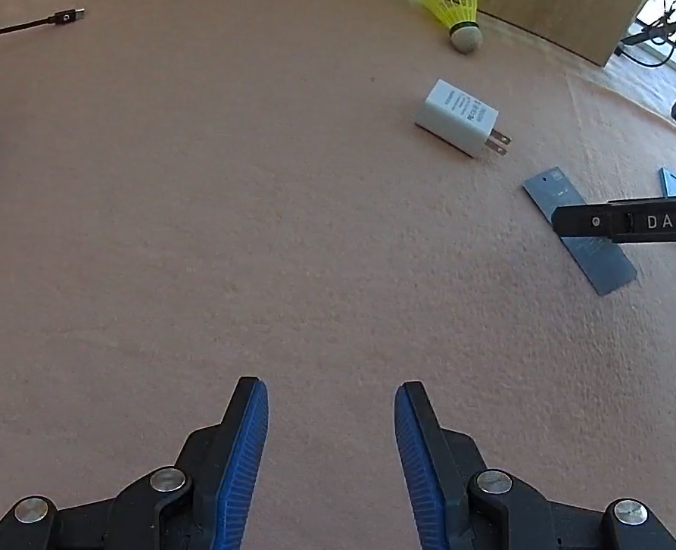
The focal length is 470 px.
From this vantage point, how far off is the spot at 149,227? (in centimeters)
23.2 cm.
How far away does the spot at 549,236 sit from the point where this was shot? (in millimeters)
294 mm.
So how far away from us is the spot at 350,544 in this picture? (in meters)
0.186 m.
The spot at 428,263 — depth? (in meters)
0.261 m.
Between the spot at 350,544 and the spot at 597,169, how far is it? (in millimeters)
339 mm.
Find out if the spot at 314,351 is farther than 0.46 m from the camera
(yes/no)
No.
